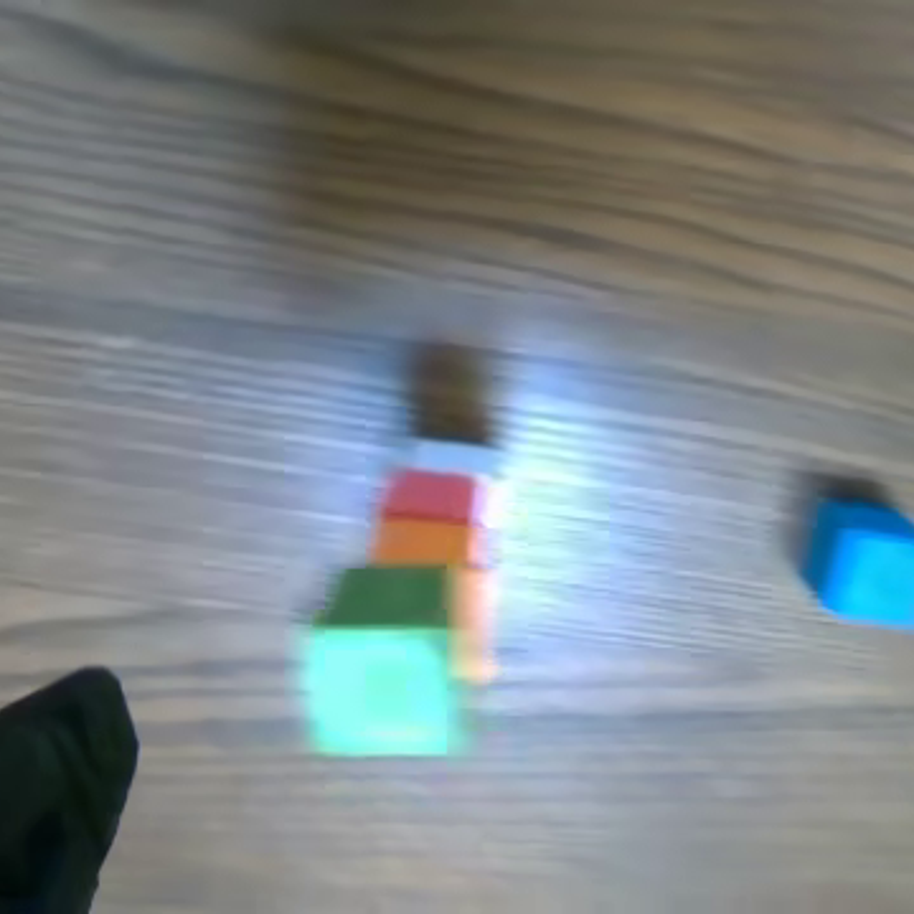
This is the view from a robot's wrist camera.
What lateral correction lines the TCP up with the green cube at <379, 684>?
[A] 2.7 centimetres left [B] 2.7 centimetres right
-> A
what sideways move puts the gripper in line with the blue cube at <874, 562>?
[A] 9.2 centimetres left [B] 9.2 centimetres right
-> B
What's the approach-axis offset to the blue cube at <874, 562> from the fingertips?
[A] 5.4 centimetres [B] 11.3 centimetres [C] 1.2 centimetres [D] 2.6 centimetres
-> B
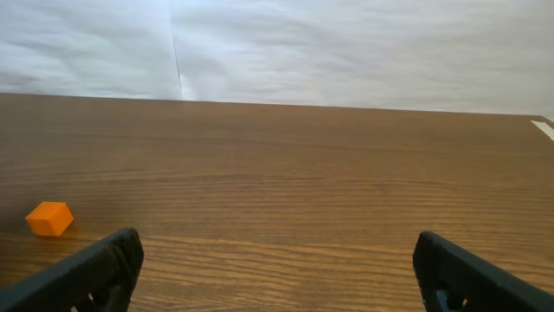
What lateral correction lines the TCP up with the orange cube at <48, 219>?
[A] 24.4 centimetres right [B] 24.4 centimetres left
-> B
What's the approach-axis offset to the orange cube at <48, 219> from the fingertips?
[A] 9.5 centimetres [B] 25.1 centimetres [C] 15.4 centimetres
-> C
